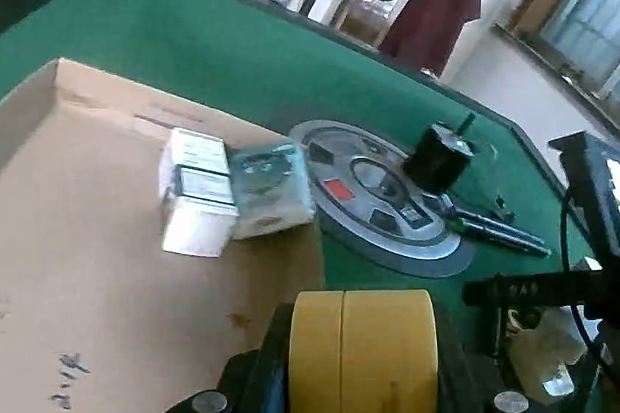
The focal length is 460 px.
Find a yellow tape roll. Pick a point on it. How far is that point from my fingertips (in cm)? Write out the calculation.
Where the fingertips would meet: at (354, 323), depth ~ 13.1 cm
Yellow tape roll: at (363, 361), depth ~ 9.5 cm
Forward = object depth - fingertip depth = 9.5 - 13.1 = -3.6 cm
Right of the fingertips ~ 0.2 cm
Down from the fingertips ~ -0.1 cm
Straight-line distance = sqrt(forward**2 + right**2 + down**2) = sqrt((-3.6)**2 + 0.2**2 + (-0.1)**2) = 3.6 cm
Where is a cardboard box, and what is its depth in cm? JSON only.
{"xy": [23, 302], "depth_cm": 16.3}
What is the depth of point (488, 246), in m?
0.45
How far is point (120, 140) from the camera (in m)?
0.28
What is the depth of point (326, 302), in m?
0.11
